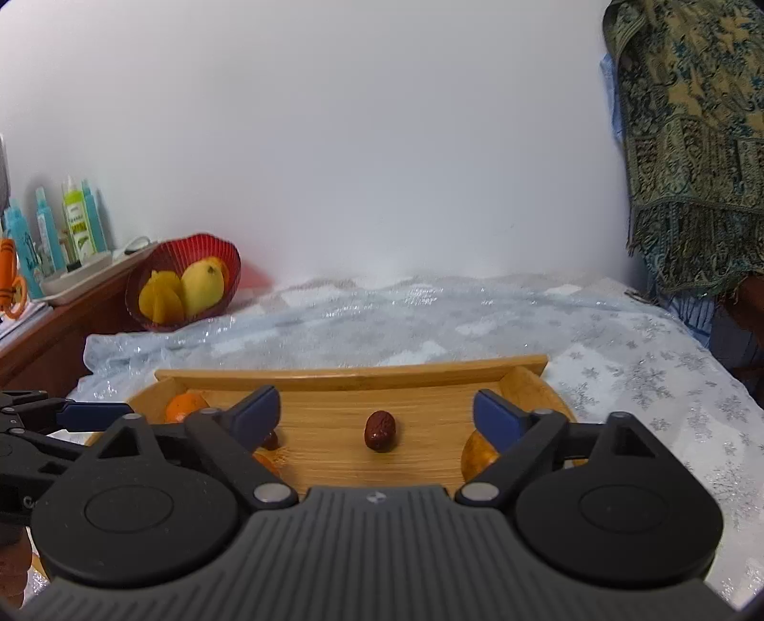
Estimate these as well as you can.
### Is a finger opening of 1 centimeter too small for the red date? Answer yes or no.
Yes

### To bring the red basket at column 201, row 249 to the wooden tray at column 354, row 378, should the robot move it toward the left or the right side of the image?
Right

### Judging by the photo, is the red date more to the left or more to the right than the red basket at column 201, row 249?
Right

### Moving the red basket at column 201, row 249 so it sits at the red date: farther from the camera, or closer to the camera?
Closer

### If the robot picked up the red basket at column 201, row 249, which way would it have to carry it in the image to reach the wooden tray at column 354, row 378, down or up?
Down

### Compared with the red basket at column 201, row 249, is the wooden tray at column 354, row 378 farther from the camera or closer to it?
Closer

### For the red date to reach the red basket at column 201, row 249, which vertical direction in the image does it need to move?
Up

